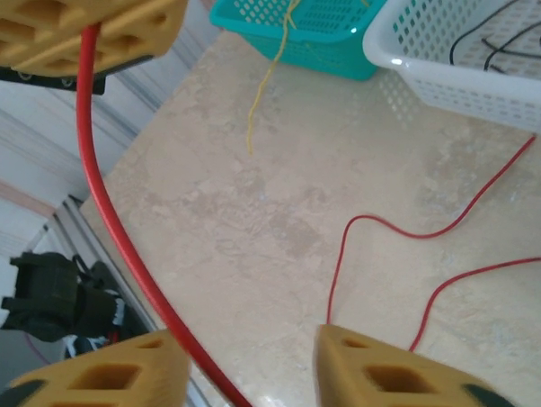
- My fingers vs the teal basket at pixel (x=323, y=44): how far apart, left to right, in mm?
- right 71 mm
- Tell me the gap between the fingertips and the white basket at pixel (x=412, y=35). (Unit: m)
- 0.372 m
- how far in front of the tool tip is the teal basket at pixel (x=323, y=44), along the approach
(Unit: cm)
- 33.9 cm
